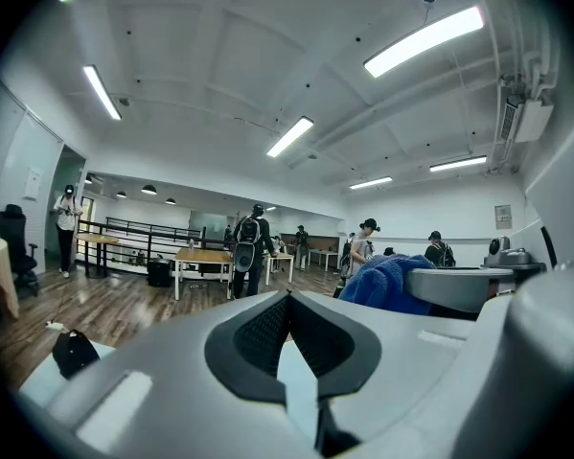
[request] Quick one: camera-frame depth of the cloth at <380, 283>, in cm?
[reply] Around 11.1 cm.
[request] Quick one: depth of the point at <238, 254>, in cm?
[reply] Around 237.8 cm.
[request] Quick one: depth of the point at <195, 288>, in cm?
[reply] Around 254.6 cm.
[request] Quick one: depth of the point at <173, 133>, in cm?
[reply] Around 258.2 cm.
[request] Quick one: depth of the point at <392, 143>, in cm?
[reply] Around 247.8 cm.
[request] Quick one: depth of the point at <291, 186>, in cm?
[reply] Around 445.1 cm.
